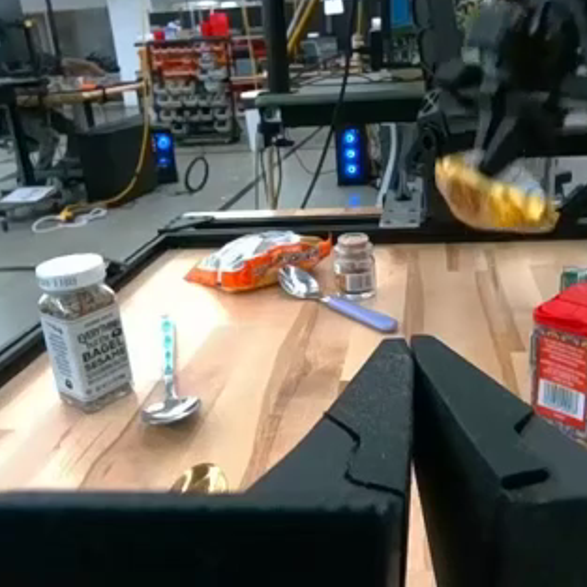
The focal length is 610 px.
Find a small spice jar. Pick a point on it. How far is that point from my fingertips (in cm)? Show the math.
Where the fingertips would meet: at (407, 361), depth ≈ 11.0 cm
Small spice jar: at (79, 312), depth ≈ 42.7 cm
Ahead = object depth - fingertip depth = 42.7 - 11.0 = 31.7 cm
Right of the fingertips ≈ -20.1 cm
Down from the fingertips ≈ 2.1 cm
Distance = √(ahead² + right² + down²) = √(31.7² + (-20.1)² + 2.1²) = 37.6 cm
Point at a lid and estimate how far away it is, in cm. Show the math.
Pixel: (72, 270)
Edge pixels: (36, 276), (103, 268)
Size in the image = √((103 - 36)² + (276 - 268)²) = 67 px
Physical size ≈ 4.4 cm
Distance = focal length × physical size / size in the image = 610 × 4.4 / 67 = 40.1 cm
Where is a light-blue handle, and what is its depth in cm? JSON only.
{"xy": [372, 317], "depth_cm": 55.7}
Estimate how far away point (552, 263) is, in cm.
66.9
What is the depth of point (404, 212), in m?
0.800
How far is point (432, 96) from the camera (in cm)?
69.6
